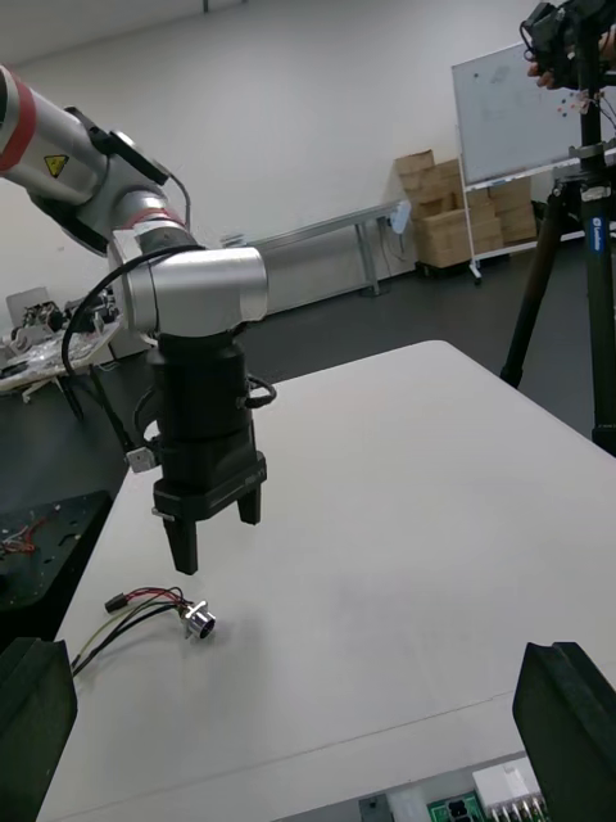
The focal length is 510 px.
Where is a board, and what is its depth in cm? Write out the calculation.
Pixel: (499, 118)
Edge pixels: (499, 52), (529, 170)
Apparent span = √((529 − 499)² + (170 − 52)²) = 122 px
Actual span ≈ 94.0 cm
Depth = focal length × actual span / apparent span = 510 × 94.0 / 122 = 393.0 cm
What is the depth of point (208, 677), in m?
0.480
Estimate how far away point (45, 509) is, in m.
2.163
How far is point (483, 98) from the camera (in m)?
4.135
